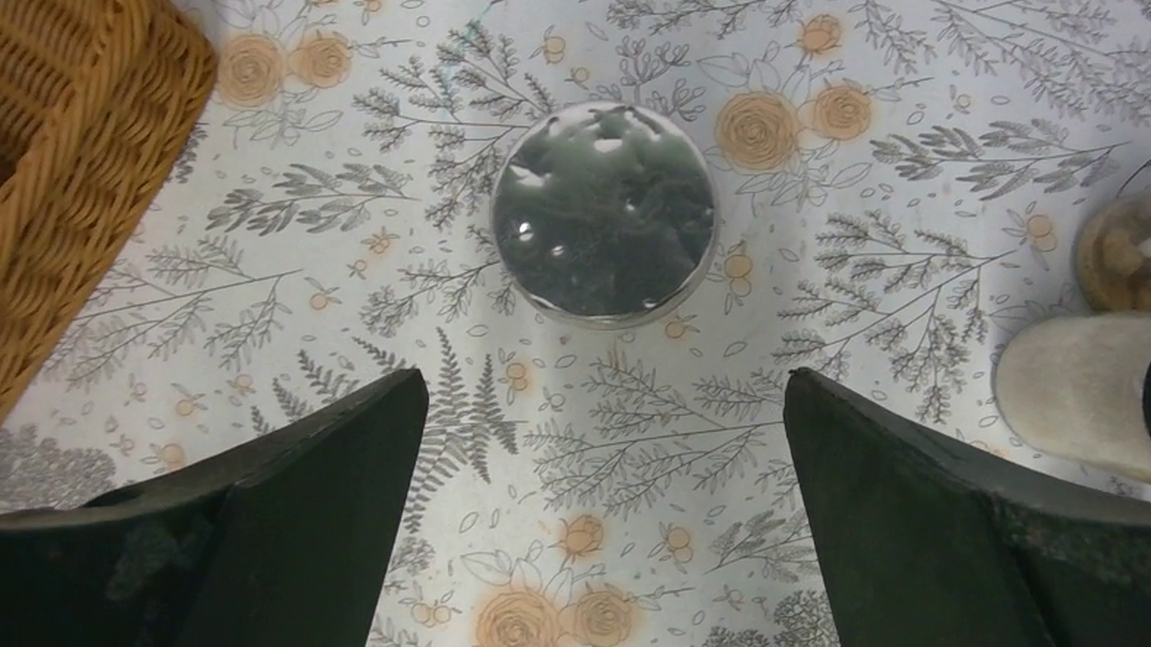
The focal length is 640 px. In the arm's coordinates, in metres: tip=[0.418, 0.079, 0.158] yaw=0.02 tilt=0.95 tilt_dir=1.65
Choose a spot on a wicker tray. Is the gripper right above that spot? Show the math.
Wicker tray: pixel (95, 60)
Where the gripper would land: (631, 366)
Offset right in the picture: about -0.222 m
Offset up in the picture: about 0.129 m
Picture right, in the arm's axes = (cos(yaw), sin(yaw)) = (cos(0.02), sin(0.02)) = (1.000, 0.020)
Picture up, in the arm's axes = (-sin(yaw), cos(yaw)) = (-0.020, 1.000)
Move = offset right * picture right + offset up * picture up = -0.222 * (1.000, 0.020) + 0.129 * (-0.020, 1.000) = (-0.225, 0.125) m
Goal = tip + move = (0.418, 0.079) + (-0.225, 0.125) = (0.193, 0.204) m
Length of the move = sqrt((-0.225)^2 + 0.125^2) = 0.257 m
Lined up (within 0.02 m)? 0.257 >= 0.02, so no
